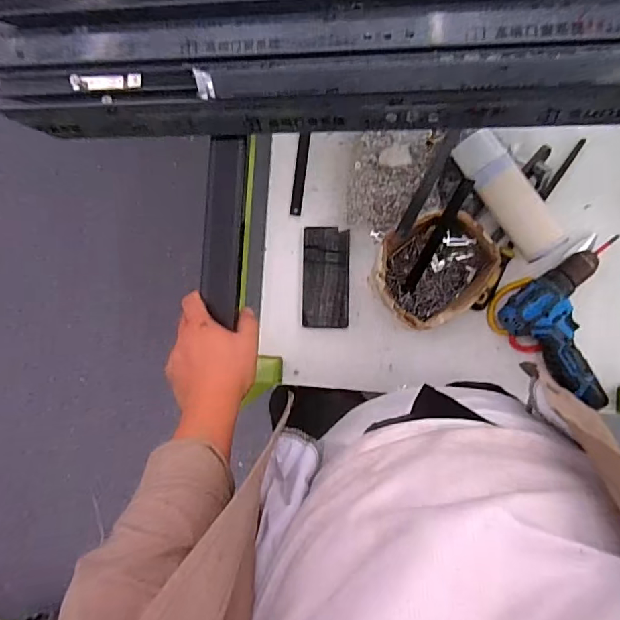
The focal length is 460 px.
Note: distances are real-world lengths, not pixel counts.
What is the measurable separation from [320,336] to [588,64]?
519mm

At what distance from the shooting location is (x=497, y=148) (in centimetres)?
63.0

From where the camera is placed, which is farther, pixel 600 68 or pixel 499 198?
pixel 499 198

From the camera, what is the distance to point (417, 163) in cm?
70.0

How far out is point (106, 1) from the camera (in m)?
0.504

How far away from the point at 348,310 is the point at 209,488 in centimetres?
41.2

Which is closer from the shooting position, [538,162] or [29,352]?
[538,162]

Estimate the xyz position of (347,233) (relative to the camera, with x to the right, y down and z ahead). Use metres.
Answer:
(0.063, -0.128, 0.753)

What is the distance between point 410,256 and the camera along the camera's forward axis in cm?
73.1

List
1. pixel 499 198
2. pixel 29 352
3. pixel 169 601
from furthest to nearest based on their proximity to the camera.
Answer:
1. pixel 29 352
2. pixel 499 198
3. pixel 169 601

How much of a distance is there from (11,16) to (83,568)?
578 mm

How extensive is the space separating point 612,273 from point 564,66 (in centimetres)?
38.6

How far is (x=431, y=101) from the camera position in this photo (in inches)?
17.37

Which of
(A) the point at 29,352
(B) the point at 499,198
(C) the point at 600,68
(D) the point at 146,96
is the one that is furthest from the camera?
(A) the point at 29,352

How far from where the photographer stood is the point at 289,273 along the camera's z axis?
778 millimetres

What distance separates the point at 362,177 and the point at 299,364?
1.047ft

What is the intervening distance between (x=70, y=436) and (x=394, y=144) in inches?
60.44

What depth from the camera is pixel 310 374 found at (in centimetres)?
77.5

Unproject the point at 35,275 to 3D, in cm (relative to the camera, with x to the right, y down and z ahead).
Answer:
(-100.0, -13.1, 173.0)

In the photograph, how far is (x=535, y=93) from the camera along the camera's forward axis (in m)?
0.420

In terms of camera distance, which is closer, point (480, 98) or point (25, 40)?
point (480, 98)

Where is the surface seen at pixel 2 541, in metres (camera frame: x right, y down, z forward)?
(-0.978, 0.733, 1.577)

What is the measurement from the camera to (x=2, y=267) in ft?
5.680
